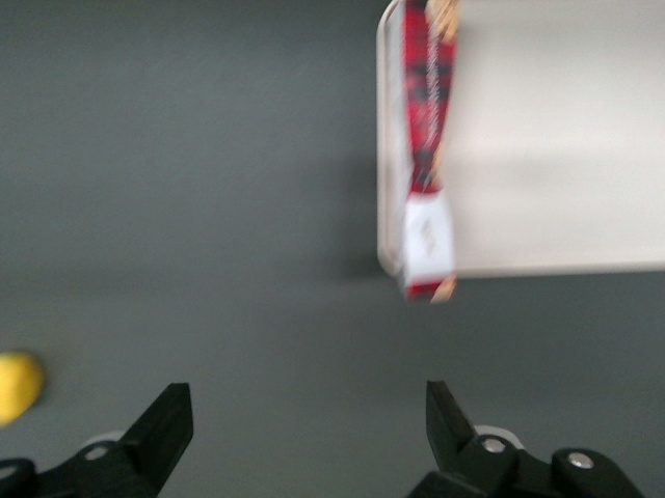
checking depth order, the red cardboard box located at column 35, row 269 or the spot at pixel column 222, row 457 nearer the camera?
no red cardboard box in this image
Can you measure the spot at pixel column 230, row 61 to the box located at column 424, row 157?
0.189 metres
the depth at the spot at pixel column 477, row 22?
0.339 metres
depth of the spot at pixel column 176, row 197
0.383 metres
